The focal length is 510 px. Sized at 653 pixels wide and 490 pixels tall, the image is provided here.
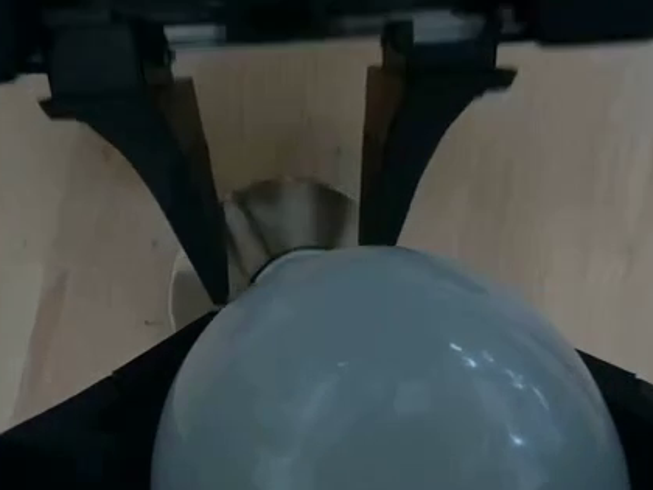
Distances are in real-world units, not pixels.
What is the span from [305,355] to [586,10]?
98mm

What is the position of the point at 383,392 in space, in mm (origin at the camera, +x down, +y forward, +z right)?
(18, 61, 7)

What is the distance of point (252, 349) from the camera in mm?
65

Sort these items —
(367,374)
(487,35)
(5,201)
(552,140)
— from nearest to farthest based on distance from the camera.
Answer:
(367,374)
(487,35)
(5,201)
(552,140)

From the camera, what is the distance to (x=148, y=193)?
20.3 centimetres

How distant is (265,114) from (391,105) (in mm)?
90

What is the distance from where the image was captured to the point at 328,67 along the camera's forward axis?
213 millimetres

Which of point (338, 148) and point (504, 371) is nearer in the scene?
point (504, 371)

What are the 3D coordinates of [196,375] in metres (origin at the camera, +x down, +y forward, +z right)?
(0.018, 0.068, -0.018)

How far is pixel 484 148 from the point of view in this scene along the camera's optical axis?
0.221 meters

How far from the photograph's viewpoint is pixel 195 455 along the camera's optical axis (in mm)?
62

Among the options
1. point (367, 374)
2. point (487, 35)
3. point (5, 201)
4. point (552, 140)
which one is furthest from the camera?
point (552, 140)

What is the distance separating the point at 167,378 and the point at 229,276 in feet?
0.282

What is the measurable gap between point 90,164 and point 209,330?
15.5 cm

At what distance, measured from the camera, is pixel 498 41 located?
0.397 feet

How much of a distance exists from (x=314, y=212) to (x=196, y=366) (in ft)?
0.363

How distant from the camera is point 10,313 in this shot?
196mm

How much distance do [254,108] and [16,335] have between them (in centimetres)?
13.3

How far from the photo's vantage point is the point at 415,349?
6.3 cm

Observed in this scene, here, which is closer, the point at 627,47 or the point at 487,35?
the point at 487,35

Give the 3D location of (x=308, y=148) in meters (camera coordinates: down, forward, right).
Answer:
(-0.040, 0.212, -0.008)

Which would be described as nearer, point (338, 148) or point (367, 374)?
point (367, 374)

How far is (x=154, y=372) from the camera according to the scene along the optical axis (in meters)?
0.076
